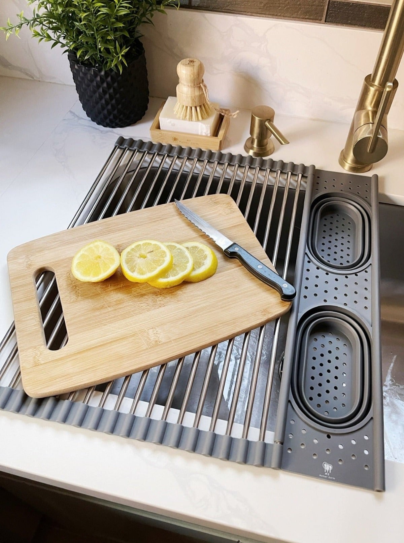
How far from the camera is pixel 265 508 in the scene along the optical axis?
533 millimetres

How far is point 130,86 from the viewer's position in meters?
0.95

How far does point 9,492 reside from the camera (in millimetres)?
898

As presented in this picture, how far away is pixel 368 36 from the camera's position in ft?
2.93

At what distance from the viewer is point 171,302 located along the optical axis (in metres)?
0.70

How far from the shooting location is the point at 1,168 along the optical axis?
96 cm

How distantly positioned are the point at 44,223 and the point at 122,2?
0.42 meters

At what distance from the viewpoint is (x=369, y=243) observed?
81 cm

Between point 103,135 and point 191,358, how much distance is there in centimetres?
56

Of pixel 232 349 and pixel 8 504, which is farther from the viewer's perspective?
pixel 8 504

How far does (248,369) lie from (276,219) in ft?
1.15

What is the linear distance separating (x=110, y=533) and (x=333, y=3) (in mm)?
1152

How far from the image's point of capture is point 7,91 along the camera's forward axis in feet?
3.80

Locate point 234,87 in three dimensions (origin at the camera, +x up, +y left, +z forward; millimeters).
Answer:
(441, -77, 1048)

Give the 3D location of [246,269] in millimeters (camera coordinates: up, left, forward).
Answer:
(3, -76, 745)

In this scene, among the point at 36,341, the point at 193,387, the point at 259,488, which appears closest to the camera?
the point at 259,488

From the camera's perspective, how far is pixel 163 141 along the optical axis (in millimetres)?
985

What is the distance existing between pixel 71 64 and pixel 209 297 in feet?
1.98

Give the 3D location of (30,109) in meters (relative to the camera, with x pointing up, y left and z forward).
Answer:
(0.41, 0.43, 1.10)

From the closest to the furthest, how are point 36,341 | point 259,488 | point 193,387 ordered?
point 259,488 → point 36,341 → point 193,387

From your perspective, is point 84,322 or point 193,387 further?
point 193,387

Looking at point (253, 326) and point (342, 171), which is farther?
point (342, 171)

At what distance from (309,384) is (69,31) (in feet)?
2.56
